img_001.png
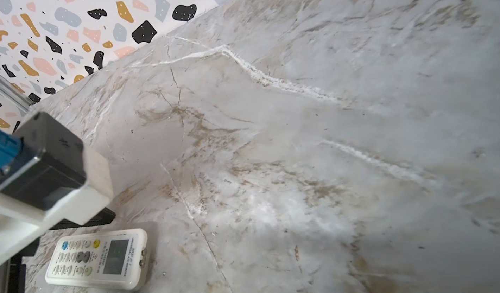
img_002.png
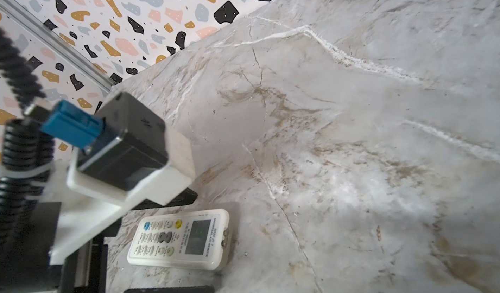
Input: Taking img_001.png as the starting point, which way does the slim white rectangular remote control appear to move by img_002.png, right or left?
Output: right
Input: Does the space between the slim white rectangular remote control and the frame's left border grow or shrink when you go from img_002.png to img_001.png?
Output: shrink
